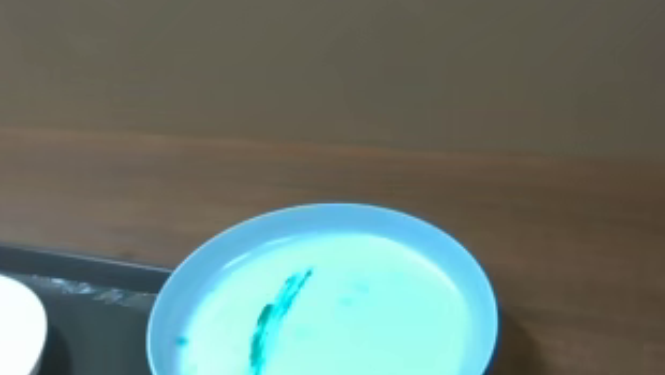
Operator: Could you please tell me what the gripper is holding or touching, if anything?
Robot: No gripper is visible, so I can't tell.
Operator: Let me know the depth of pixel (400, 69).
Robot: 0.611 metres
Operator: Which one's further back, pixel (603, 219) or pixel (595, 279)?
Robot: Pixel (603, 219)
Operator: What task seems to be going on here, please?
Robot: It isn't clear from this photo alone, though it may involve cleaning or handling the marked dish.
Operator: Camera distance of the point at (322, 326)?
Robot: 0.387 metres
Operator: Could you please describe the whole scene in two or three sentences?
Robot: A round, pale blue dish with a bright, pale mint-coloured inside and a dark teal streak sits at the bottom of the view. Part of a white rounded object shows at the lower left edge, over a dark surface. Behind them are a brown, wood-like surface and a plain grey-brown background.
